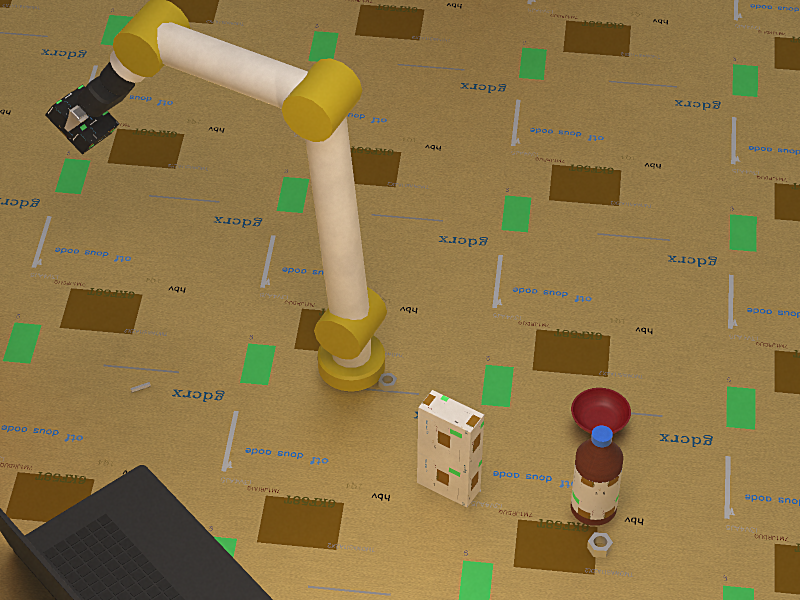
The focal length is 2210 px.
camera to the box located at (84, 129) distance pls

3.38 m

What's the z-distance of the nut located at (600, 550) from the camera?

3.25 m

Give the depth of the bottle located at (597, 478) relative to the camera.

3.22 m

Say how far the bottle located at (597, 478) is from the nut located at (600, 550).

0.11 m

Along the viewing direction, how far away is the spot at pixel (697, 317)?

3.58 m

